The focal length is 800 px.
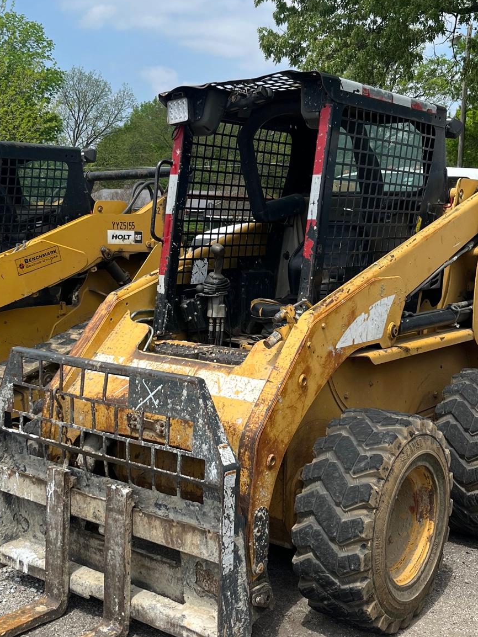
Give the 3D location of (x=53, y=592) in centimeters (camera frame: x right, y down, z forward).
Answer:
(-87, 129, 374)

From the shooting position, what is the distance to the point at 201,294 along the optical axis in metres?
4.66

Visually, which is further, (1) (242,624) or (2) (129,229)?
(2) (129,229)

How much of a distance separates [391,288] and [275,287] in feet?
3.52

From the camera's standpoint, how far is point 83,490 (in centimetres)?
372

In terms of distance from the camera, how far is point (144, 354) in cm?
425

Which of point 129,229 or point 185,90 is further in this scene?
point 129,229

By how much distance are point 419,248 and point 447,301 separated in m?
0.75

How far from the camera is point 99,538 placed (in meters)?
3.79

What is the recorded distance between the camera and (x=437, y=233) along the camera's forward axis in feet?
15.1

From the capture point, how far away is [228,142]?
15.8ft

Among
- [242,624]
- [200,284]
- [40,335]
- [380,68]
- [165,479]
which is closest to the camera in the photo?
[242,624]

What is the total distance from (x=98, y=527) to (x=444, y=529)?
169cm

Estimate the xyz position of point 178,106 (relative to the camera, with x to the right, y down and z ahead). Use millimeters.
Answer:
(-332, -1156, 4400)

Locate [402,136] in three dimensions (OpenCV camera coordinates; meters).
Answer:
(0.93, -1.04, 4.65)

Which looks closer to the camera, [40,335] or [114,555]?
[114,555]

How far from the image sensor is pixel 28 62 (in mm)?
32882

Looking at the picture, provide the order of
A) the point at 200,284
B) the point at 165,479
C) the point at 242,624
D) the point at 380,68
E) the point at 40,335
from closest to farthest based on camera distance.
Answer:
the point at 242,624
the point at 165,479
the point at 200,284
the point at 40,335
the point at 380,68

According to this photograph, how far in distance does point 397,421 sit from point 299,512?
63cm

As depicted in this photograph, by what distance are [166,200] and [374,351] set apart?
153 cm

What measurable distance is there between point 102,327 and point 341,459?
5.46 ft

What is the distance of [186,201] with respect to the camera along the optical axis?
15.6 feet

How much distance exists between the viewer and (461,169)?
9.09 meters
